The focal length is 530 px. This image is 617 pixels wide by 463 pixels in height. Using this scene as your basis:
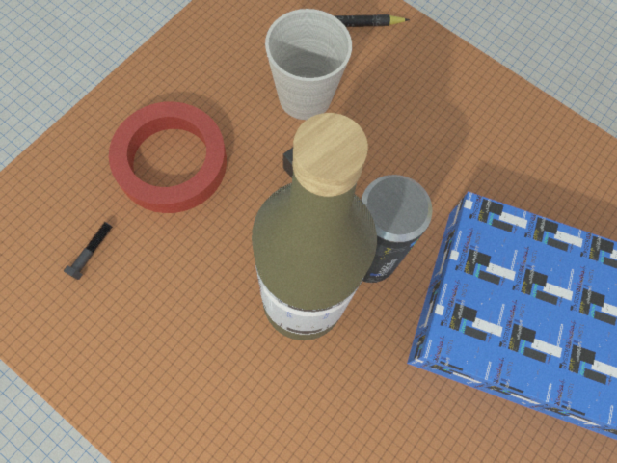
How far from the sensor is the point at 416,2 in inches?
55.71

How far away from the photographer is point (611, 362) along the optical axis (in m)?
0.434

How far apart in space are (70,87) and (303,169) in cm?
125.7

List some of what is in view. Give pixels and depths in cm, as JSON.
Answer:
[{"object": "can", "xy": [395, 221], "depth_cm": 38.4}, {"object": "marker", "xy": [369, 20], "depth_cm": 59.3}, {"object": "bottle", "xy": [315, 231], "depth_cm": 26.6}]

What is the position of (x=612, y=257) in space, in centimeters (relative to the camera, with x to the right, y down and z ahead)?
(26.4, 2.2, 46.3)

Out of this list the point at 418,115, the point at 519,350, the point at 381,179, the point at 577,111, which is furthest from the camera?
the point at 577,111

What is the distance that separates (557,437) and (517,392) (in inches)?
3.34

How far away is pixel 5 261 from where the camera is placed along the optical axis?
0.497m

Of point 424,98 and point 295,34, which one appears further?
point 424,98

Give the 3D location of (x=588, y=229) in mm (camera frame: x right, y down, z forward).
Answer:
(281, -2, 535)

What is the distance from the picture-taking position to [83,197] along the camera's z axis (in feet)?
1.711

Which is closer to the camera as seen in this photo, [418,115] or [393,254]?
[393,254]

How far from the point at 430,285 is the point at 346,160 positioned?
0.316 m

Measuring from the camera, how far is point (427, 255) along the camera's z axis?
0.518 meters

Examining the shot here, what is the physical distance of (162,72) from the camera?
571mm

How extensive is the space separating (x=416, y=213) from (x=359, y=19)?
303 mm

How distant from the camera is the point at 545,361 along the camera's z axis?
0.431 metres

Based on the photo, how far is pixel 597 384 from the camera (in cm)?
42.7
